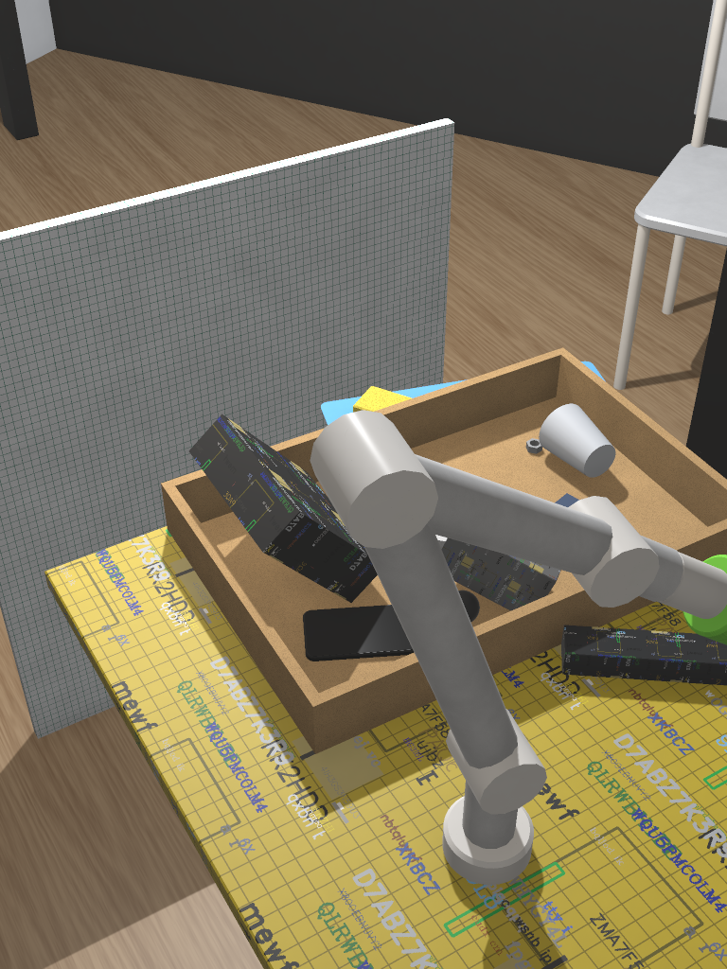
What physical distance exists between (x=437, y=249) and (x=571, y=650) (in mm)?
873

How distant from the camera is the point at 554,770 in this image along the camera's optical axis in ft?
4.135

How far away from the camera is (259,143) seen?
13.191 ft

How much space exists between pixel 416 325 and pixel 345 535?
0.749m

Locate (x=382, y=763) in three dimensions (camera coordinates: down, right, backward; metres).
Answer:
(0.286, 0.020, -1.269)

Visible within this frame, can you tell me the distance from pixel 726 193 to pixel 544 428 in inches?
54.19

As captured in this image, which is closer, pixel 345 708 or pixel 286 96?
pixel 345 708

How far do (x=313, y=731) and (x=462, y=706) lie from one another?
0.976 feet

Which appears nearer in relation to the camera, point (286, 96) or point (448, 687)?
point (448, 687)

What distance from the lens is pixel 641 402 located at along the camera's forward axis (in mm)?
2912

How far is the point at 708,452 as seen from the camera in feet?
6.673

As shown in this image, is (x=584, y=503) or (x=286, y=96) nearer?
(x=584, y=503)

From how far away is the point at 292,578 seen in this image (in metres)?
1.473

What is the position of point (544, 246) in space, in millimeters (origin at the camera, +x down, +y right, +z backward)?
(-672, 511, -3489)

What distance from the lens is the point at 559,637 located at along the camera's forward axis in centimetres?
138.4

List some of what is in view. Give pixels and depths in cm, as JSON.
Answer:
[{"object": "cup", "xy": [576, 440], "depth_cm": 158.2}]

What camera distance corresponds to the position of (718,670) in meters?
1.331

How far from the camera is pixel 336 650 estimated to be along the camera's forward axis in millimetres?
1373
